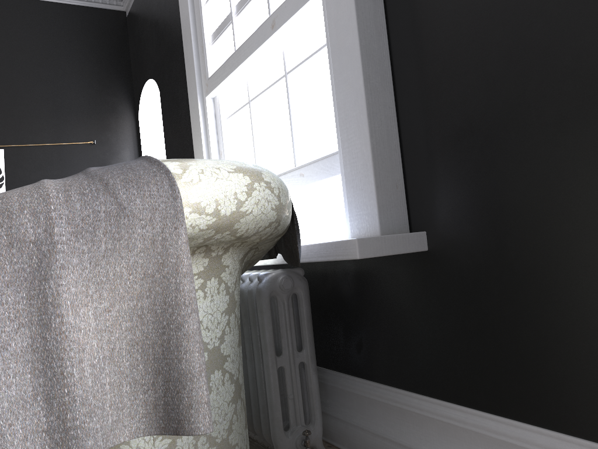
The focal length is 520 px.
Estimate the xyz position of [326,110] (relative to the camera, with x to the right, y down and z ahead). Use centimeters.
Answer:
(12, -53, 221)

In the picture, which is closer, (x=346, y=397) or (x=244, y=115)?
(x=346, y=397)

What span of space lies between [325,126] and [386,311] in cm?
82

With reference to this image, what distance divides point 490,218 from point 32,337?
1.24 m

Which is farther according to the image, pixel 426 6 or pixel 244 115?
pixel 244 115

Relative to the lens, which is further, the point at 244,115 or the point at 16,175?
the point at 16,175

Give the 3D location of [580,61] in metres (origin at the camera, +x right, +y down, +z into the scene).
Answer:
(0.69, -0.43, 1.27)

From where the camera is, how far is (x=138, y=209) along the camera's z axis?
0.98m

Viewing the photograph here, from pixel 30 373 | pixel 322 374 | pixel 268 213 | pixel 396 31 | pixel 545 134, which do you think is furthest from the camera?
pixel 322 374

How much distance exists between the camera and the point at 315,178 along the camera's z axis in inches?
89.6

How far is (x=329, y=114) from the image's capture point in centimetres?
219

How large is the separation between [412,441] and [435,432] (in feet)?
0.46

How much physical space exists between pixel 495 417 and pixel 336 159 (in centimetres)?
111

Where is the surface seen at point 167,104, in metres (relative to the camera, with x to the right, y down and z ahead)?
(-1.10, -1.08, 4.32)

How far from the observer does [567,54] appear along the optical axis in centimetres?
130

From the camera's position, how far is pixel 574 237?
1.32 metres

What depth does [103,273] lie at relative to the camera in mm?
939

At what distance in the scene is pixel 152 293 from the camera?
98 centimetres

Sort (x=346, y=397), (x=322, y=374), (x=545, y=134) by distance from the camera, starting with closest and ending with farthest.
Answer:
(x=545, y=134) < (x=346, y=397) < (x=322, y=374)

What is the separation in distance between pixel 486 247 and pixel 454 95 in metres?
0.49

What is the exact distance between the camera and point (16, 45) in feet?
15.7

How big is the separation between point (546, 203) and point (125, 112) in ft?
15.4

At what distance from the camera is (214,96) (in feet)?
10.6
